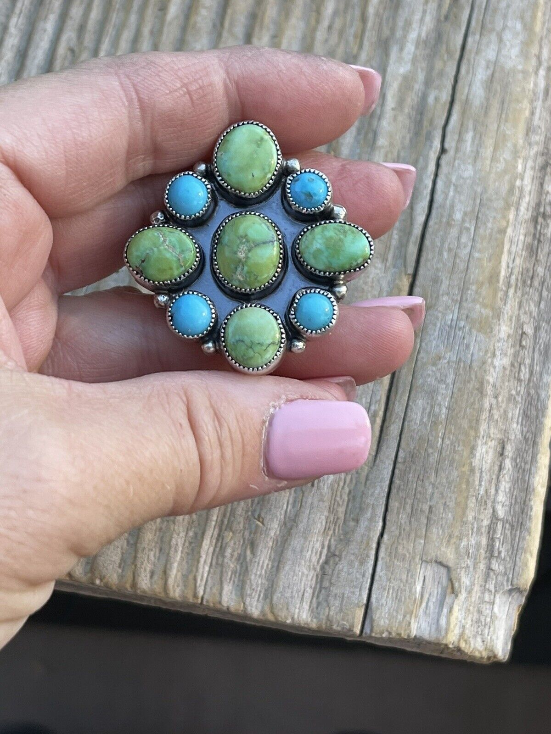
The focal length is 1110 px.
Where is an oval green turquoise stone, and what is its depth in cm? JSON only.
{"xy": [248, 252], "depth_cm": 17.5}
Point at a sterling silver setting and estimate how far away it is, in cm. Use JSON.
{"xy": [284, 272], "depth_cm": 18.0}
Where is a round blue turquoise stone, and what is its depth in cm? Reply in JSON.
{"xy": [191, 314], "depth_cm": 17.6}
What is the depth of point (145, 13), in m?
0.220
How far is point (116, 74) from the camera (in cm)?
18.0
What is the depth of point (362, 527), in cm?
19.0
